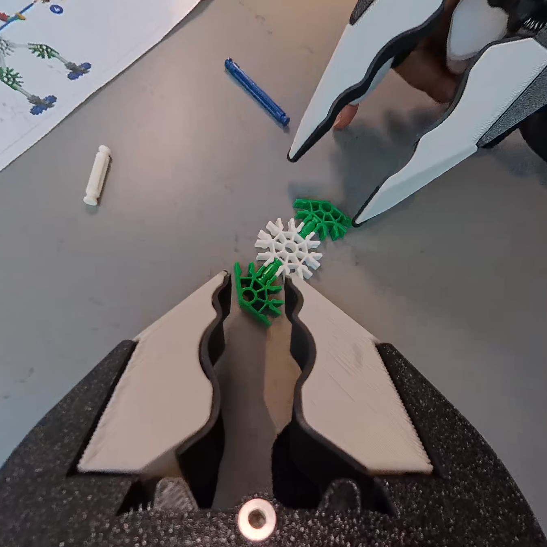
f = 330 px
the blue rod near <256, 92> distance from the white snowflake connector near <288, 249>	107 millimeters
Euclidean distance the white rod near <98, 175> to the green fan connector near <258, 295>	102 millimeters
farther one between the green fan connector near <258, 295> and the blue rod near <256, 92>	the blue rod
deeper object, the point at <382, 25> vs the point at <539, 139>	the point at <539, 139>
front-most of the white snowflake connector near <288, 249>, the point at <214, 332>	the point at <214, 332>
